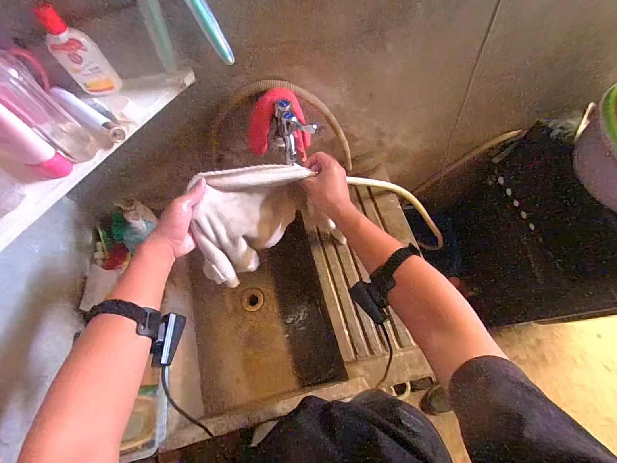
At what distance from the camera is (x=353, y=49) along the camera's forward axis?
0.553 meters

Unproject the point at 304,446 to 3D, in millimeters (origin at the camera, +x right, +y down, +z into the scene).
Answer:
(-6, 322, 432)

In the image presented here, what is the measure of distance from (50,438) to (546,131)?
1189mm

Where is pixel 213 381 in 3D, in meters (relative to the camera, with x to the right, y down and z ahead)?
(-0.275, 0.433, 0.832)

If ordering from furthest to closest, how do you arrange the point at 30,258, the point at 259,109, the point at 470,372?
the point at 30,258, the point at 259,109, the point at 470,372

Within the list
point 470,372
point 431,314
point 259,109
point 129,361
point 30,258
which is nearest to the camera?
point 470,372

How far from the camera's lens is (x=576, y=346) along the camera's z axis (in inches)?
52.72

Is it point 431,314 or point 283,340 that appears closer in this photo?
point 431,314

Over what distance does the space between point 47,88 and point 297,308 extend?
75.3 centimetres

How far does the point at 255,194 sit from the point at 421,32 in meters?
0.432

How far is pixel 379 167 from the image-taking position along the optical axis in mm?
848

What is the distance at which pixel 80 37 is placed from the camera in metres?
0.403

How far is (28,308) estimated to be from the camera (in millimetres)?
548

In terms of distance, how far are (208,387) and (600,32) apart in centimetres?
133.9

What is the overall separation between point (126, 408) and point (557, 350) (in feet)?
5.685

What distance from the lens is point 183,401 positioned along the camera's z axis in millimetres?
718

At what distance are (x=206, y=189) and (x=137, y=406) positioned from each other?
19.21 inches

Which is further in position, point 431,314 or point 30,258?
point 30,258

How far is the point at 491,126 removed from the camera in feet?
3.013

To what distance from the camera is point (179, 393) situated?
0.705 metres

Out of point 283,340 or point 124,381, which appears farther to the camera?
point 283,340

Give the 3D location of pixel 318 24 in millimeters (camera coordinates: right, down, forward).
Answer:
(18, -366, 510)

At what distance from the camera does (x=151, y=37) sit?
16.32 inches
